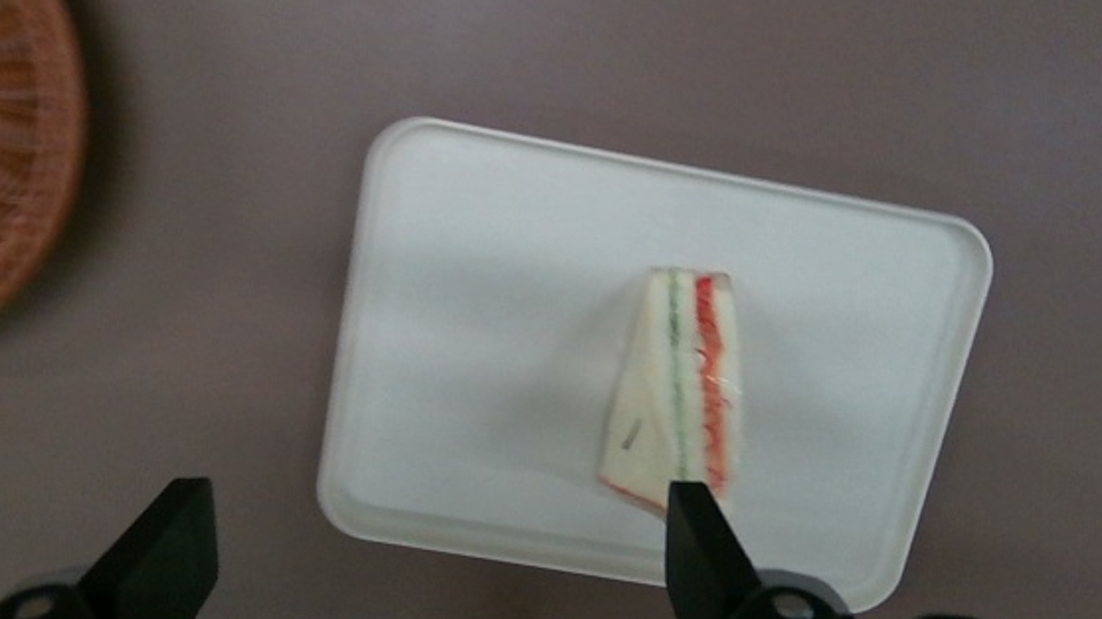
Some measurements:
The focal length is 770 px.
If a claw at its widest opening fit the tray seen at (461, 351) with no room to spare, could it pick up the sandwich?
=> yes
Would the tray seen at (461, 351) overhang the gripper more than the sandwich does?
=> yes
